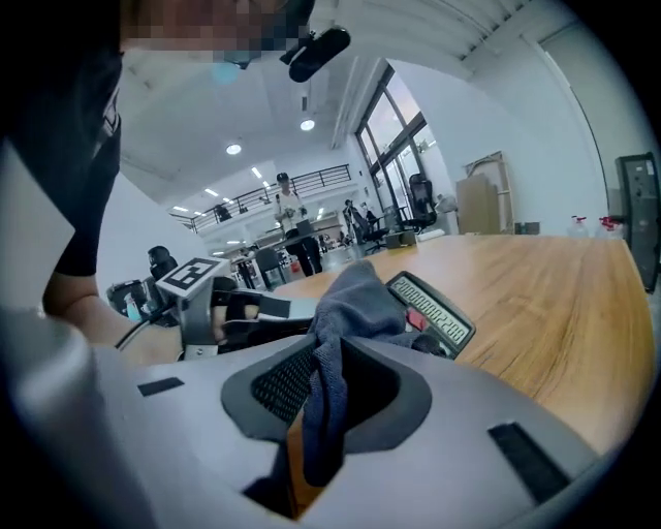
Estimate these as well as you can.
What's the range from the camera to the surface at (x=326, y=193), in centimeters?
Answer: 599.4 centimeters
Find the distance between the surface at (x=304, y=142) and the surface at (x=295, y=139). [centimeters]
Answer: 36.4 centimeters
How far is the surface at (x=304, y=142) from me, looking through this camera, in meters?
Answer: 5.389 meters
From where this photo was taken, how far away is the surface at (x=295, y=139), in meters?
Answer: 5.183 meters
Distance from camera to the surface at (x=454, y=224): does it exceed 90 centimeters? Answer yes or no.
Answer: yes
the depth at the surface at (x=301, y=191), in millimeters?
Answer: 5939 millimeters
